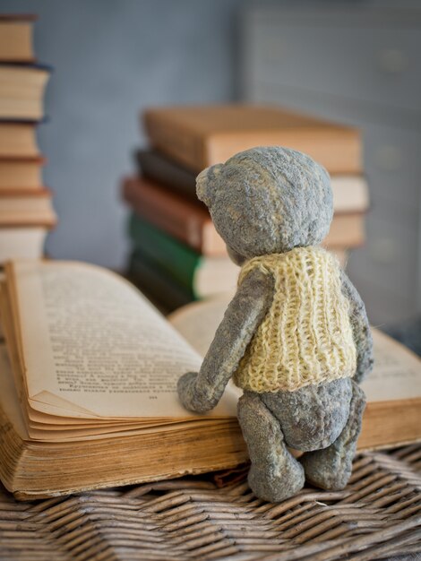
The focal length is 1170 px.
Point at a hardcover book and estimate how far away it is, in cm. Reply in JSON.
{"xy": [201, 220], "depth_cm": 95.1}
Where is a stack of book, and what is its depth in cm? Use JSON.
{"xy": [188, 223], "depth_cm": 96.7}
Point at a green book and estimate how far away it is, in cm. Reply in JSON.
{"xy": [183, 261], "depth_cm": 99.5}
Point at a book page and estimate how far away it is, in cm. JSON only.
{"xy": [98, 343], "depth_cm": 78.0}
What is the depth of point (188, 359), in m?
0.776
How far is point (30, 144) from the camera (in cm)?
96.2
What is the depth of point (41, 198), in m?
0.978
